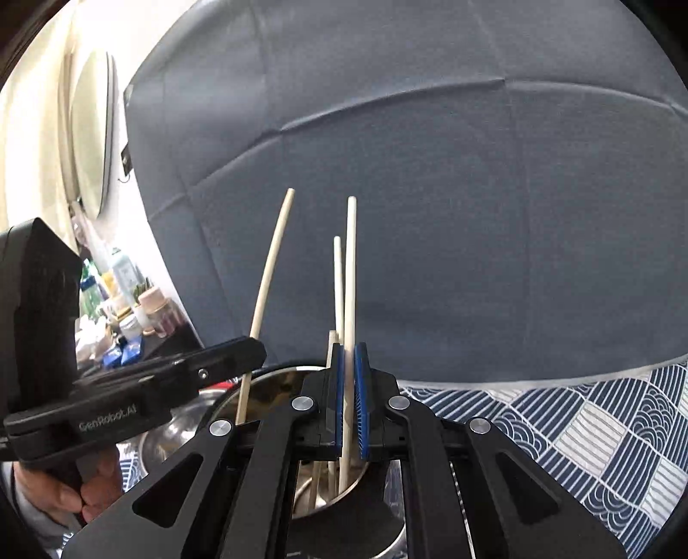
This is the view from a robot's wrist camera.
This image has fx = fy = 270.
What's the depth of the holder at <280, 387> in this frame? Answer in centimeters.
15.3 centimeters
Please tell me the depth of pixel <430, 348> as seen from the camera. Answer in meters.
0.279 meters
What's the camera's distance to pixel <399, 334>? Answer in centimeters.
28.7 centimeters
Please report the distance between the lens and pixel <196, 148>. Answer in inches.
11.0 inches
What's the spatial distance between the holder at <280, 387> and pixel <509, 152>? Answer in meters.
0.239 meters
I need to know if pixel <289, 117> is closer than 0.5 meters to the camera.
yes
